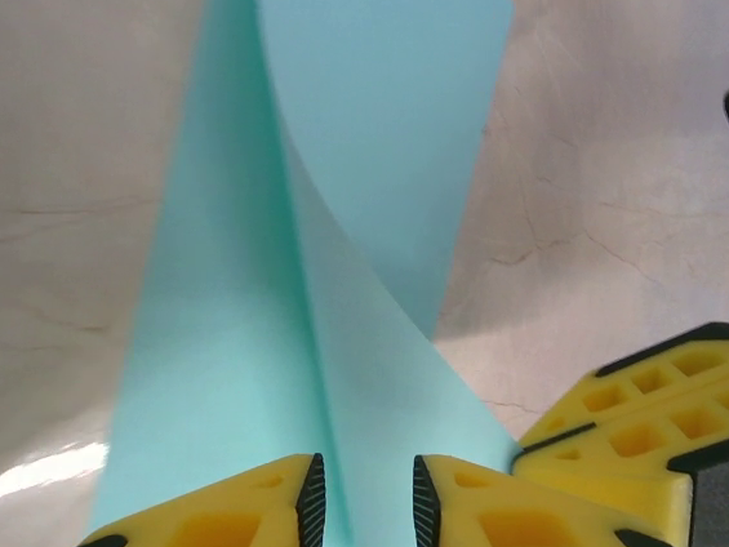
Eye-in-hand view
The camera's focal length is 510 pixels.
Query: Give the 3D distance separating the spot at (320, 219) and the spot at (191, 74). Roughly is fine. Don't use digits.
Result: two inches
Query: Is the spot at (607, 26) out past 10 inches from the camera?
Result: no
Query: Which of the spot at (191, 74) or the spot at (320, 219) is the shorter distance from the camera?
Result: the spot at (191, 74)
